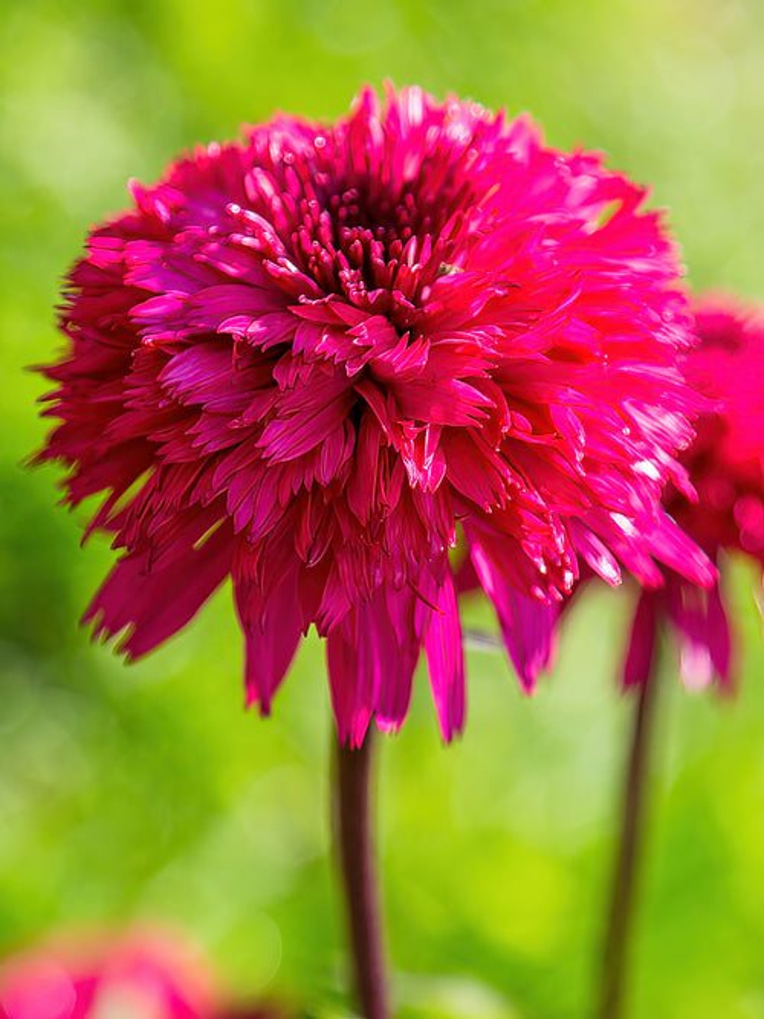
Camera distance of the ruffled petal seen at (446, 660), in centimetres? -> 19.0
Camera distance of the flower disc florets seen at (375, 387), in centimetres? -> 18.7
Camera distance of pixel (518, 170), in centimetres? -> 19.9
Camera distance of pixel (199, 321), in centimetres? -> 18.5
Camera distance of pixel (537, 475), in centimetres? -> 18.5
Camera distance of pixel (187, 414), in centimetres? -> 18.6
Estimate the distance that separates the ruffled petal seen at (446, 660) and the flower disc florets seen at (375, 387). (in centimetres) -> 2.9
